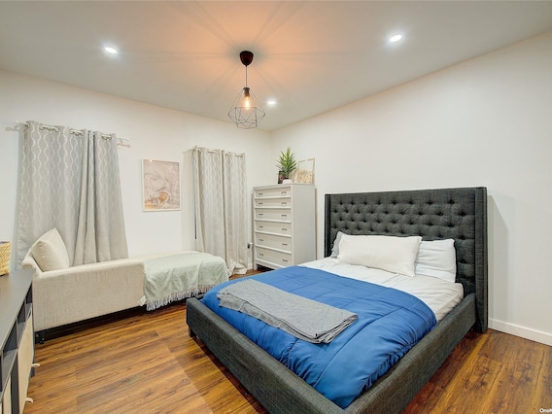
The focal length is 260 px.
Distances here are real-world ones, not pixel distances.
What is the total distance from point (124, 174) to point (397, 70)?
3385mm

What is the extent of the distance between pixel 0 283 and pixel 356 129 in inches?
147

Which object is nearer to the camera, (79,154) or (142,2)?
(142,2)

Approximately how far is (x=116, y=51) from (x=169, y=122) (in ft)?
4.65

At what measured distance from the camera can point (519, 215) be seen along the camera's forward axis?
2317mm

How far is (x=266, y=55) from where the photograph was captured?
2333mm

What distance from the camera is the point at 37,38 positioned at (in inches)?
78.3

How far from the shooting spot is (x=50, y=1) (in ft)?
5.35

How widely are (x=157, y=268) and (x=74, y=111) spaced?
2056mm

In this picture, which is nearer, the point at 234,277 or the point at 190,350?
the point at 190,350

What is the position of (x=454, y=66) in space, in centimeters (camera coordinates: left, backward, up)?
(-176, -263, 139)

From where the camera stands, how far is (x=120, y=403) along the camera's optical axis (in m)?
1.51

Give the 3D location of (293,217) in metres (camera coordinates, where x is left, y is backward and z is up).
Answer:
(-0.23, -3.63, -0.15)

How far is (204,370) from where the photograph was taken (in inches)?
71.9

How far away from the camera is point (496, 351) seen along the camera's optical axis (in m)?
2.13

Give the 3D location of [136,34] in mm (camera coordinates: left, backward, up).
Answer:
(1116, -1981, 1374)

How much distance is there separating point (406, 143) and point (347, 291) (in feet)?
6.30

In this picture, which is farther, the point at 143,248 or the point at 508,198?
the point at 143,248

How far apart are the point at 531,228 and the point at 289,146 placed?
3.13m

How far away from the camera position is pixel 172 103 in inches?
134

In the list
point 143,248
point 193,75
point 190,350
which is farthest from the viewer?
point 143,248

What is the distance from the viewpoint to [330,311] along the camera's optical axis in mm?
1582

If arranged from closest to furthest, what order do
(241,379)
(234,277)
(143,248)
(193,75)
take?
1. (241,379)
2. (193,75)
3. (143,248)
4. (234,277)
